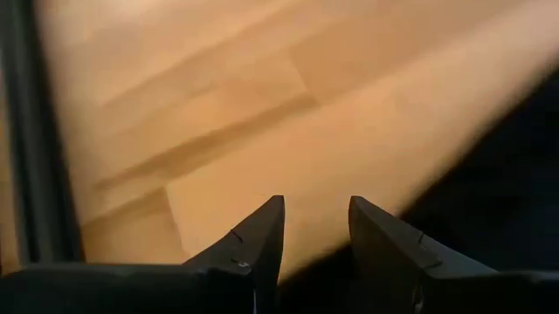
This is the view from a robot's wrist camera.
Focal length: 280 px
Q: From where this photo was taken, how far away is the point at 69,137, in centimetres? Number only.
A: 20.1
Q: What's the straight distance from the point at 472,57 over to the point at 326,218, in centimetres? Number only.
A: 13.2
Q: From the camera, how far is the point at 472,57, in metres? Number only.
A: 0.169
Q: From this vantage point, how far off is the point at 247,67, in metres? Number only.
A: 0.192
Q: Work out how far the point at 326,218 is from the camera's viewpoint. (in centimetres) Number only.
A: 15.7
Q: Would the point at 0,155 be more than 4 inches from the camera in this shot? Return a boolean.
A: True
